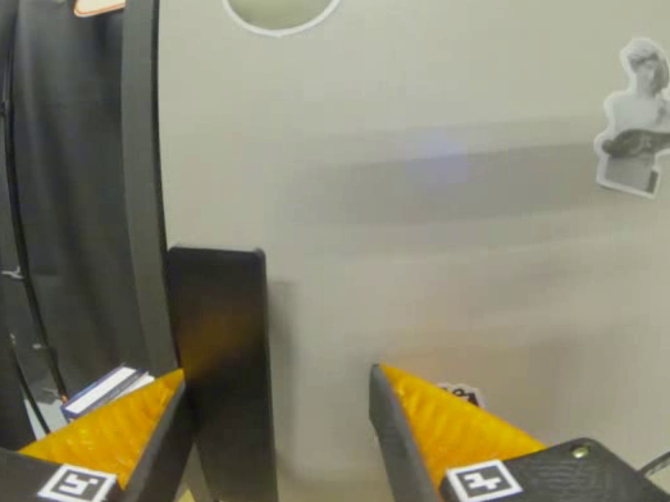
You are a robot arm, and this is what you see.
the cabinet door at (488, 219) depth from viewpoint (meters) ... 0.121
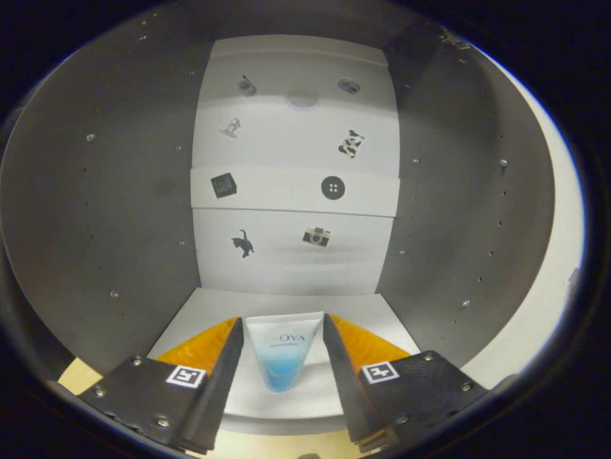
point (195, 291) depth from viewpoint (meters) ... 0.300
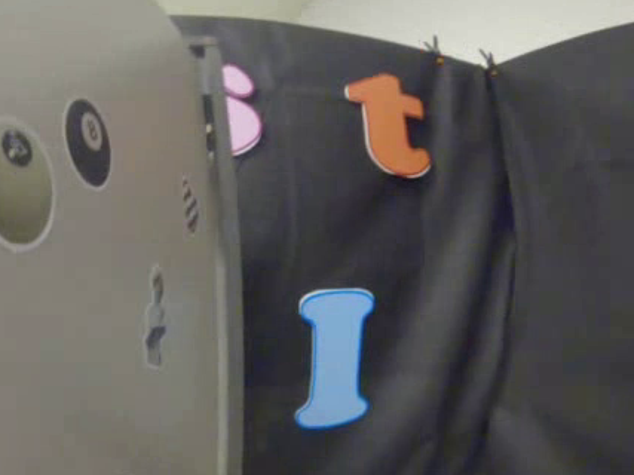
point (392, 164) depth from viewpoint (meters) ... 0.998
